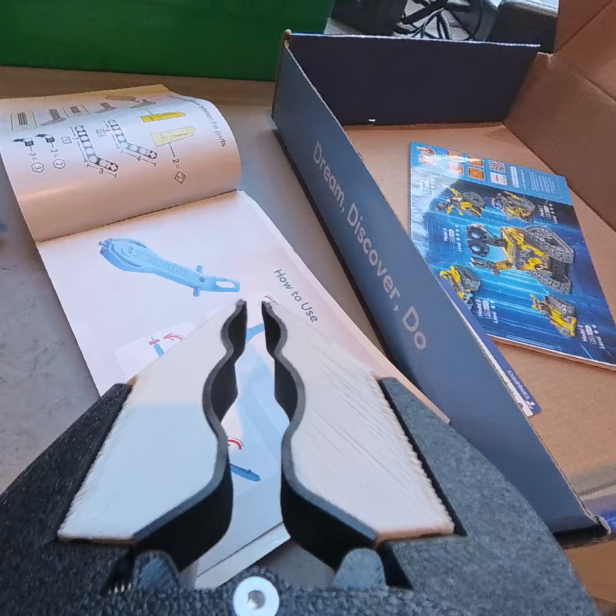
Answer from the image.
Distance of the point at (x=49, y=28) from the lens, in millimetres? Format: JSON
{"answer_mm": 303}
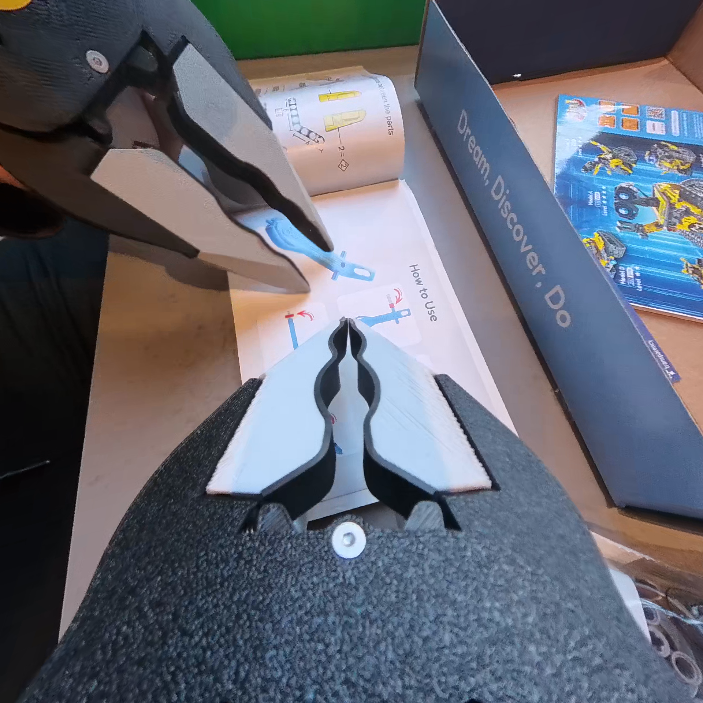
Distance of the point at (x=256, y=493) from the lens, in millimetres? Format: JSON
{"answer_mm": 63}
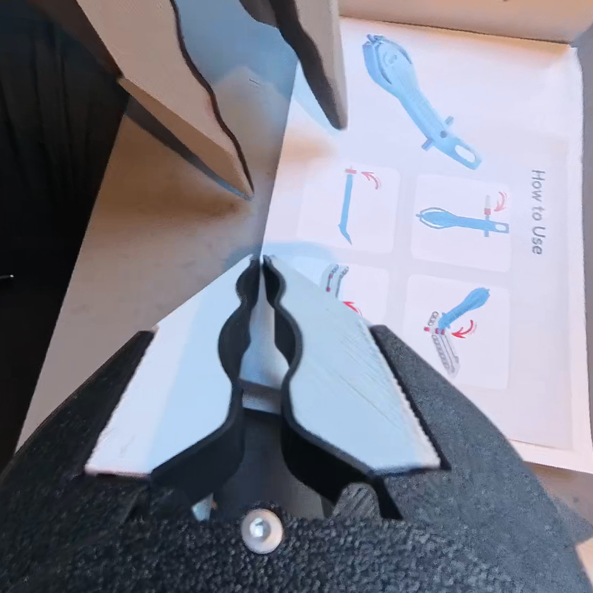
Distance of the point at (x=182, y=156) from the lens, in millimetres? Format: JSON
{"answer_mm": 168}
